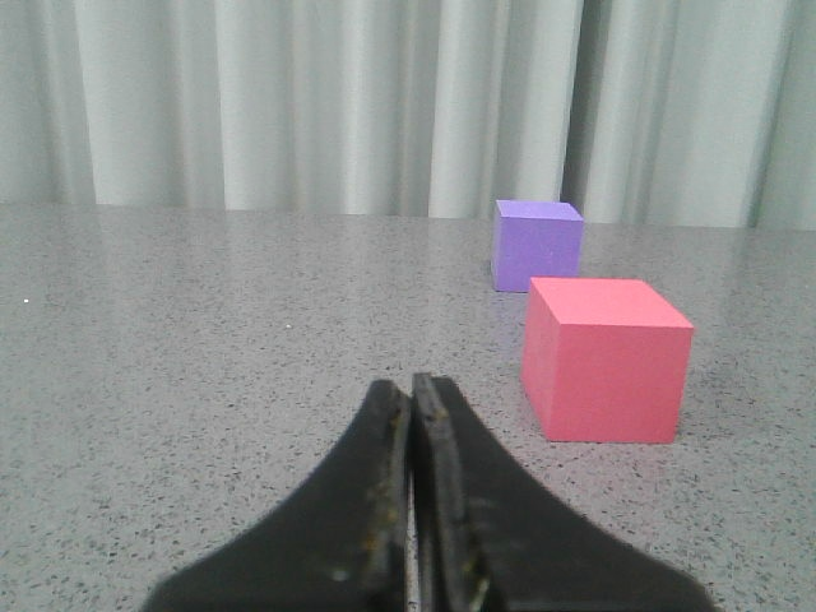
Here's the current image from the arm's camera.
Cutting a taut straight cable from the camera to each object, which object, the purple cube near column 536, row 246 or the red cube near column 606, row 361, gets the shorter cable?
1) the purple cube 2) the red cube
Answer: 2)
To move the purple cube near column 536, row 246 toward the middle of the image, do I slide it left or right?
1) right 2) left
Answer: 2)
